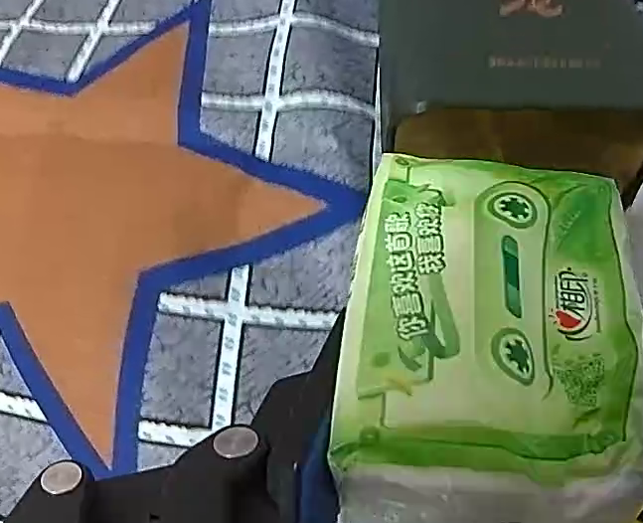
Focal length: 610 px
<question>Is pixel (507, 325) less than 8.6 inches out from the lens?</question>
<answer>Yes.</answer>
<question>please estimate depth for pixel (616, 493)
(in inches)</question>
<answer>3.3 inches.</answer>
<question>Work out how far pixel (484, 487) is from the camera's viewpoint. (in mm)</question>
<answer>86 millimetres.</answer>
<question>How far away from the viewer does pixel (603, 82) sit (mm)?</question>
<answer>139 millimetres.</answer>
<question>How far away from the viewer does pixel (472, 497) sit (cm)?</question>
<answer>8.7 centimetres.</answer>
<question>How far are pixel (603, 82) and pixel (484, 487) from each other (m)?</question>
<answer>0.108 metres.</answer>
